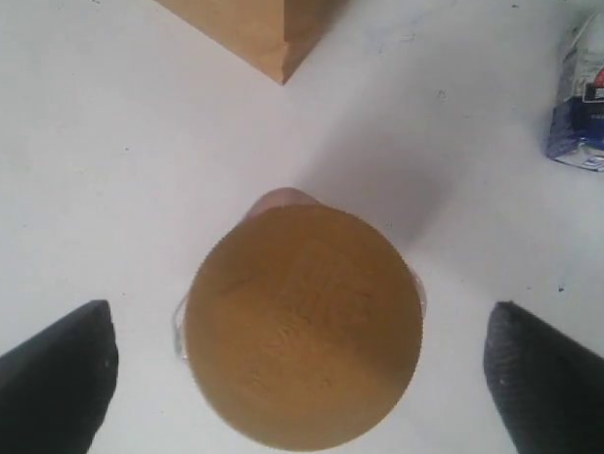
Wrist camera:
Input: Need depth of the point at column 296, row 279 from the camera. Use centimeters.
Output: about 19.3 cm
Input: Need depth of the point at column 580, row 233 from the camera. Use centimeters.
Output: about 36.1 cm
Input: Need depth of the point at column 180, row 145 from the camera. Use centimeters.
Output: about 35.5 cm
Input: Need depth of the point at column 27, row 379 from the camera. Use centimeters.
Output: about 8.4 cm
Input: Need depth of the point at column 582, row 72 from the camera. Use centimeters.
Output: about 33.6 cm
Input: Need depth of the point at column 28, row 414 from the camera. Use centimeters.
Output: about 8.4 cm
